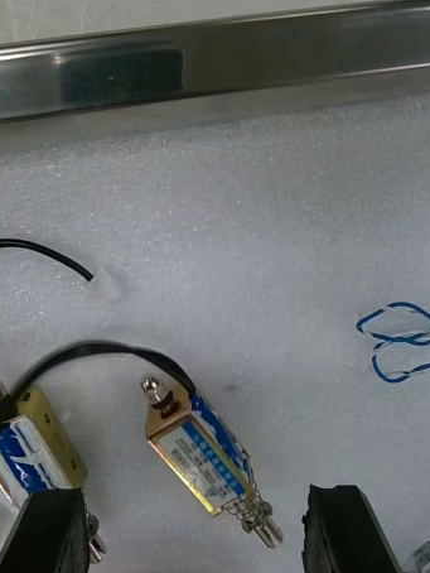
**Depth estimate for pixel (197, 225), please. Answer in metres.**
0.120 m

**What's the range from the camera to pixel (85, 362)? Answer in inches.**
5.0 in

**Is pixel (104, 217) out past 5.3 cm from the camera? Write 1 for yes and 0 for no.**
1

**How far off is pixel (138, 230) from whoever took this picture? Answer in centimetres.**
11.8 cm

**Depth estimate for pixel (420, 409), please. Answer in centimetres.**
15.0 cm

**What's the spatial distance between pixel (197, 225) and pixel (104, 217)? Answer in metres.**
0.022 m

